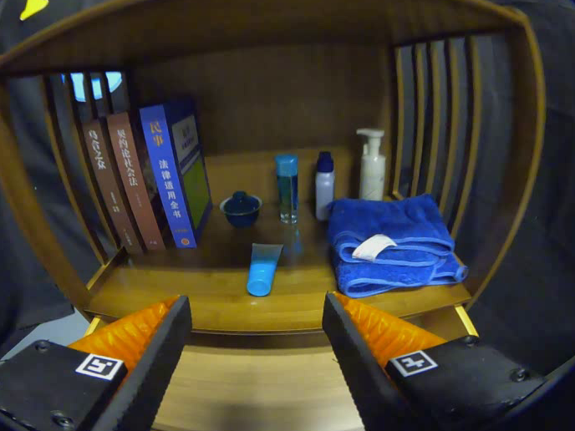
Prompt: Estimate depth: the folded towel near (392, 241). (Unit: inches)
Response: 12.8 inches

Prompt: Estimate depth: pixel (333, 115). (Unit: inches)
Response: 19.8 inches

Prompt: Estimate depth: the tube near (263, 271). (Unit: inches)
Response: 15.2 inches

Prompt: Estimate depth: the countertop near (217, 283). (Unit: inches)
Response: 14.9 inches

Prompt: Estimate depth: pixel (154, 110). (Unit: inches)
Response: 12.6 inches

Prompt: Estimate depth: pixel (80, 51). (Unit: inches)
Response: 7.8 inches

